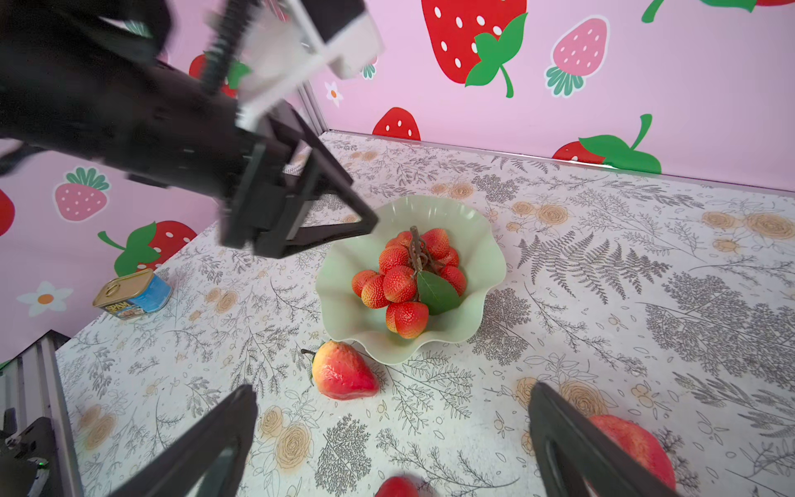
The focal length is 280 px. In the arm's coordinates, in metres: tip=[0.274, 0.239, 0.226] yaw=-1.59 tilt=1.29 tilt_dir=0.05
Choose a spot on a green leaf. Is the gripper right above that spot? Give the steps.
Green leaf: pixel (436, 292)
Going straight down, the gripper lands at: (450, 492)
Offset right in the image ≈ 0.015 m (measured parallel to the ground, though from here the point appears left of the landing spot)
Offset up in the image ≈ 0.148 m
Image right, in the arm's axes = (cos(yaw), sin(yaw)) = (cos(-1.59), sin(-1.59)) = (-0.019, -1.000)
Image up, in the arm's axes = (-sin(yaw), cos(yaw)) = (1.000, -0.019)
Move = offset right × image right + offset up × image up = 0.015 × (-0.019, -1.000) + 0.148 × (1.000, -0.019) = (0.148, -0.018) m
Goal = tip + move = (0.274, 0.239) + (0.148, -0.018) = (0.422, 0.221) m
Distance to move = √(0.148² + (-0.018)²) = 0.149 m
Lined up (within 0.02 m)? 0.149 ≥ 0.02, so no
